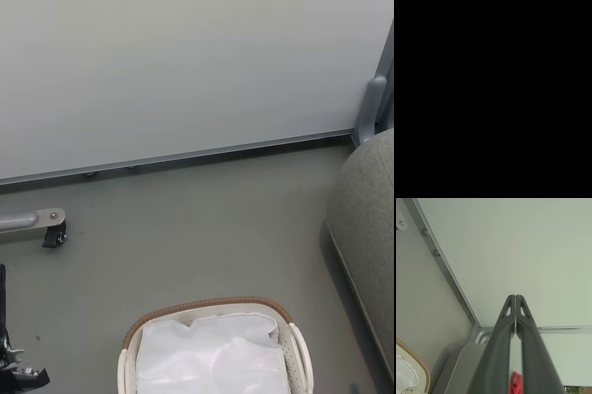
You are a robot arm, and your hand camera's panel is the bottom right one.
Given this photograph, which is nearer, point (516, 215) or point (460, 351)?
point (516, 215)

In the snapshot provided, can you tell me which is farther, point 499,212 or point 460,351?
point 460,351

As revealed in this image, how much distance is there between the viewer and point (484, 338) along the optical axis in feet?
3.273

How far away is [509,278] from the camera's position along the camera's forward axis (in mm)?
656

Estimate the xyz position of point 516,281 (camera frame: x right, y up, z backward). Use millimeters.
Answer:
(115, 74, -660)

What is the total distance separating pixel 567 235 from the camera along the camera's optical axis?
0.460 meters

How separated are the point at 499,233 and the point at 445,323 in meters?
0.543

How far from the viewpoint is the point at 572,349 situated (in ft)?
2.999

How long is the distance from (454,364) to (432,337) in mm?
162

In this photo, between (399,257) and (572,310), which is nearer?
(399,257)

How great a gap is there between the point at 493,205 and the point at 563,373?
145.0 cm

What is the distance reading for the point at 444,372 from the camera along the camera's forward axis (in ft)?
2.083

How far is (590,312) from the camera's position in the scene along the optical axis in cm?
67.5

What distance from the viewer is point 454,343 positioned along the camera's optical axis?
0.819m

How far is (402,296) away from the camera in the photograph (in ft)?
1.793

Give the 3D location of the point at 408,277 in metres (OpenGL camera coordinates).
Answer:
(-0.343, 0.078, -0.575)

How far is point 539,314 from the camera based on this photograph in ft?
2.533

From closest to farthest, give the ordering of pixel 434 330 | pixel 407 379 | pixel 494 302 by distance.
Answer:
pixel 407 379, pixel 434 330, pixel 494 302

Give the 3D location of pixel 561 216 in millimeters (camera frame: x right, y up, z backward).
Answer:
(240, 284, -427)

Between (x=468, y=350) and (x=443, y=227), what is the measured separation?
573mm

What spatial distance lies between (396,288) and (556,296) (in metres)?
0.700

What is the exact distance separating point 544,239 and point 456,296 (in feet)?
2.007

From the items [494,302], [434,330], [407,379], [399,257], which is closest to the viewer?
[407,379]
